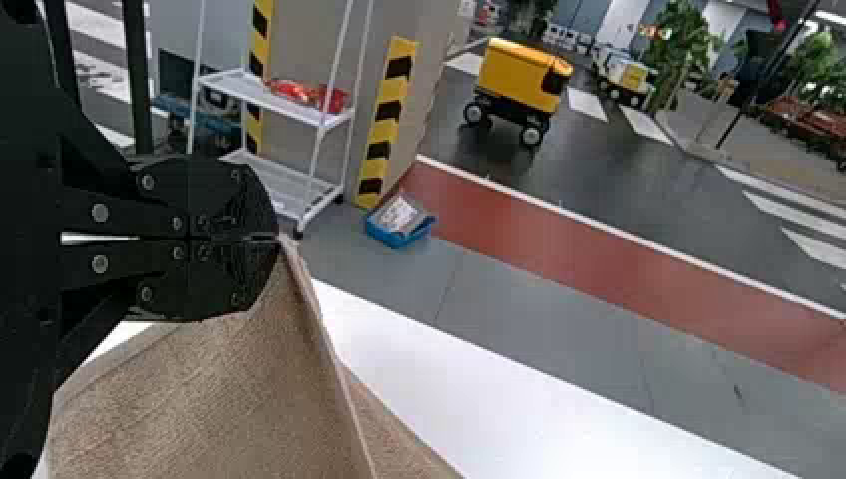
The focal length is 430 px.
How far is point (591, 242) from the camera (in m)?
2.530
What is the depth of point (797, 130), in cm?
864.6
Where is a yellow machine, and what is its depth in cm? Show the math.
Position in the image: (523, 74)
Opposite edges: (480, 78), (557, 107)
Size in pixels = √((557 - 480)² + (107 - 78)²) = 82 px
Physical size ≈ 68.8 cm
Depth = focal length · physical size / size in pixels = 430 · 68.8 / 82 = 360.8 cm
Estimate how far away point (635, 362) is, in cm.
171.6
